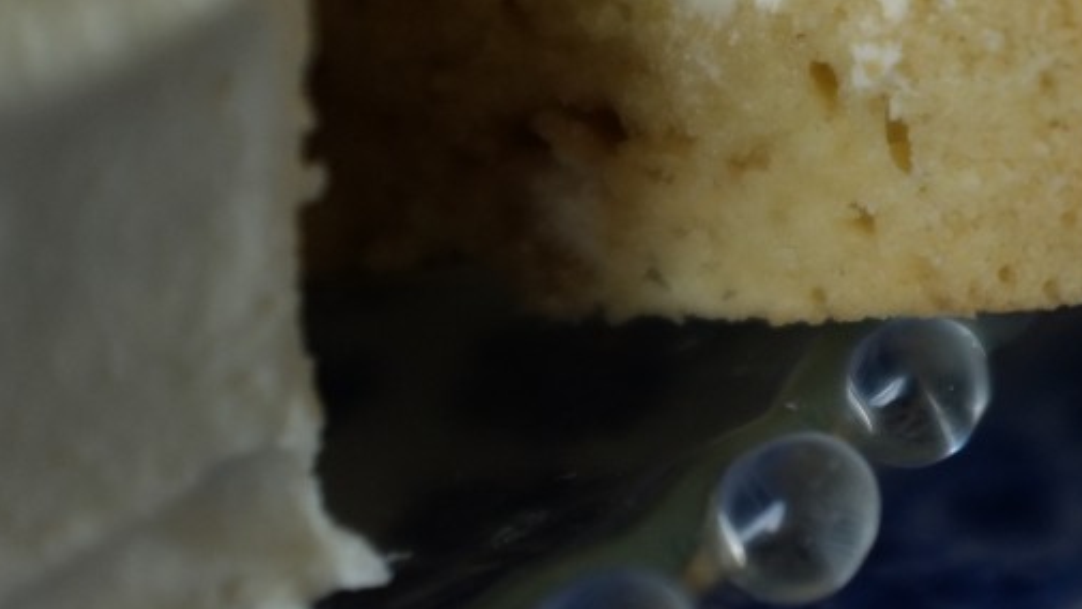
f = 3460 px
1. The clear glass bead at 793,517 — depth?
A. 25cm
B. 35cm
A. 25cm
